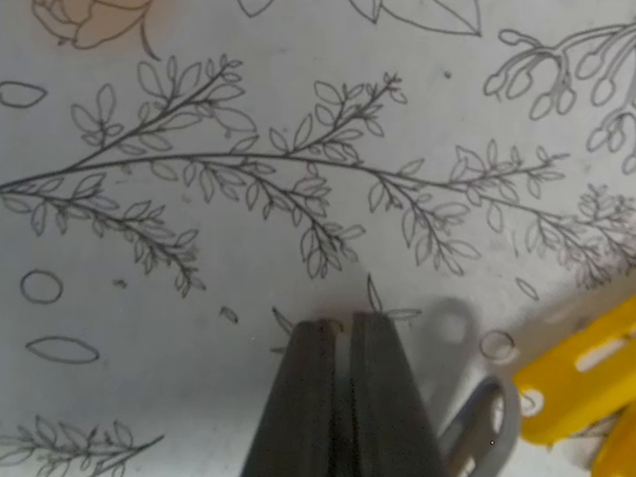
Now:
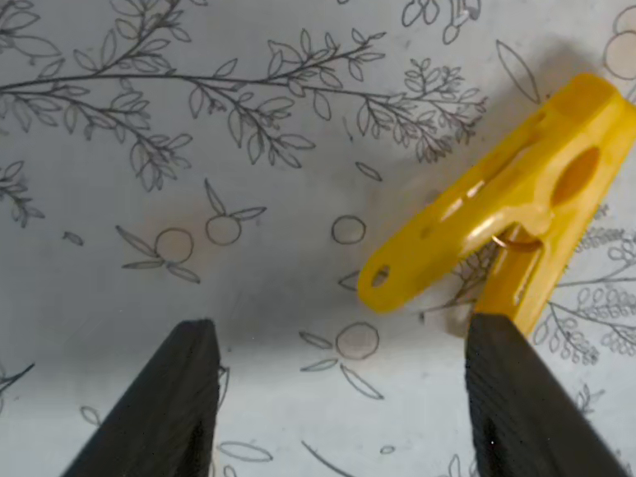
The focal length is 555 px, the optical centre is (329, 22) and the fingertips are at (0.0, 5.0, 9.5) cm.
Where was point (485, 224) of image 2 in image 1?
out of view
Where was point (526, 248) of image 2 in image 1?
out of view
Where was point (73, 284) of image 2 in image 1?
[219, 360]
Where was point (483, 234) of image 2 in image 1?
out of view
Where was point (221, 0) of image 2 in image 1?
[420, 100]
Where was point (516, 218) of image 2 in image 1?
out of view
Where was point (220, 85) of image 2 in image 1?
[401, 183]
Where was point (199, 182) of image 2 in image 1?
[362, 276]
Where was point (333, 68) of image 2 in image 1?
[513, 182]
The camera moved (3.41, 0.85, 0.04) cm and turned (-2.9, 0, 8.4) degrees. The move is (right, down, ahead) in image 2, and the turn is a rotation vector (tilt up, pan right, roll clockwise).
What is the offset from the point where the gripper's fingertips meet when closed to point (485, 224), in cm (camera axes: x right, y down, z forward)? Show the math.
In image 1: out of view, so can't triangulate
Depth by eye: about 9.3 cm
Right of the camera: about 2.6 cm
Down from the camera: about 3.2 cm
Offset = (right, down, depth) - fingertips = (2.6, 3.2, 9.3) - (0.0, 5.0, 9.5) = (2.6, -1.8, -0.2) cm
Between the fingers? maybe
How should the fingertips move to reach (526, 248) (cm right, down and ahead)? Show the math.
In image 1: out of view, so can't triangulate
Depth by eye: about 9.8 cm
Right of the camera: about 3.5 cm
Down from the camera: about 3.7 cm
Offset = (right, down, depth) - fingertips = (3.5, 3.7, 9.8) - (0.0, 5.0, 9.5) = (3.5, -1.3, 0.3) cm
Between the fingers? maybe
